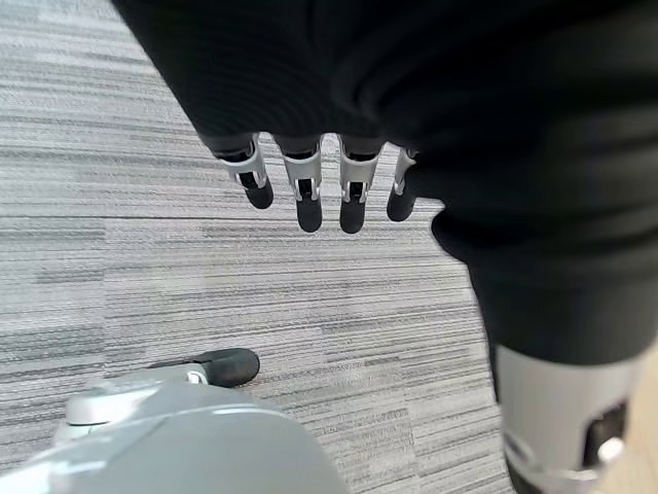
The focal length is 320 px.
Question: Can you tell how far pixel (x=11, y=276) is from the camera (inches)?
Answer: It's 18.3 in away.

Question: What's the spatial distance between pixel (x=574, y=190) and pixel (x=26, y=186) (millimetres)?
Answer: Roughly 677 mm.

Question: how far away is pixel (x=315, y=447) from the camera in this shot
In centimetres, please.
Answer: About 16.7 cm.

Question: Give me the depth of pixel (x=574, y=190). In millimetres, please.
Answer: Somewhere near 51 mm.

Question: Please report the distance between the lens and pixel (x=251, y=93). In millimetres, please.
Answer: Maybe 72 mm.

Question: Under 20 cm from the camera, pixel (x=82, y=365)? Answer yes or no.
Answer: No

